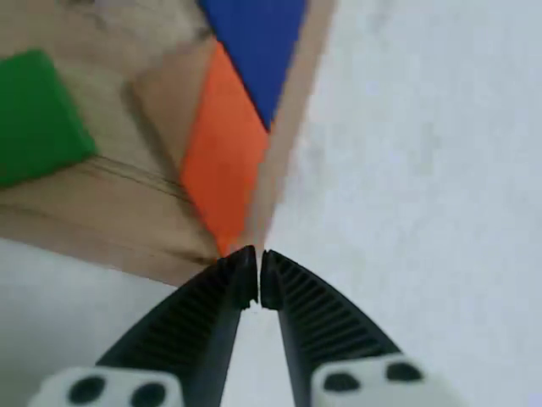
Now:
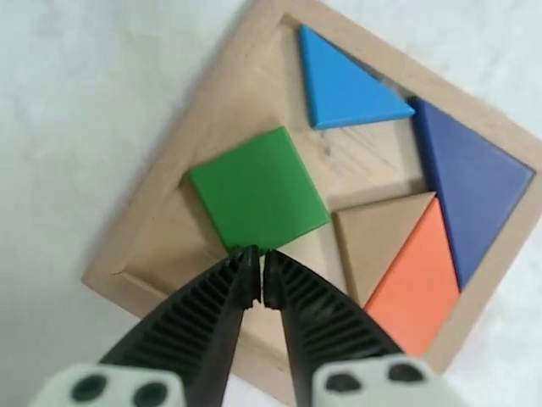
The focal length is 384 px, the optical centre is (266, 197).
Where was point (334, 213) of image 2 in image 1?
[127, 78]
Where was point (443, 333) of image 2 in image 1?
[260, 173]
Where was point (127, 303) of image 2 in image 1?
out of view
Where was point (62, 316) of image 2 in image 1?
out of view
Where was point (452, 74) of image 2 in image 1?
out of view
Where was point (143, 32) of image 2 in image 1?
out of view
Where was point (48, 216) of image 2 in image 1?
out of view
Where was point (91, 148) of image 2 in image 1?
out of view
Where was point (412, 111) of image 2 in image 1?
out of view
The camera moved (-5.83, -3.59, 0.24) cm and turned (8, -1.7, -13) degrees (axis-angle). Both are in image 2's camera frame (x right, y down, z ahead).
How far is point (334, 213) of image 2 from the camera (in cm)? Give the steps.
In image 1: (127, 78)
Lens distortion: small
With the camera's turn undone = (127, 78) rotated by (-8, 1.7, 13) degrees = (167, 110)
Disparity in x = 167 - 334 = -167 px
Pixels from centre = 167 - 266 = -99 px
Depth = (focal length · move right - pixels from centre · move ahead) / disparity = (384 · (-5.83) - (-99) · 0.24) / (-167) = (-2238.72 - (-23.76)) / (-167) = -2214.96 / (-167) = 13.3 cm
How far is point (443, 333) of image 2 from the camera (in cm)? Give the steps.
In image 1: (260, 173)
Lens distortion: small
With the camera's turn undone = (260, 173) rotated by (-8, 1.7, 13) degrees = (271, 227)
Disparity in x = 271 - 443 = -172 px
Pixels from centre = 271 - 266 = 5 px
Depth = (focal length · move right - pixels from centre · move ahead) / disparity = (384 · (-5.83) - 5 · 0.24) / (-172) = (-2238.72 - 1.2) / (-172) = -2239.92 / (-172) = 13.0 cm
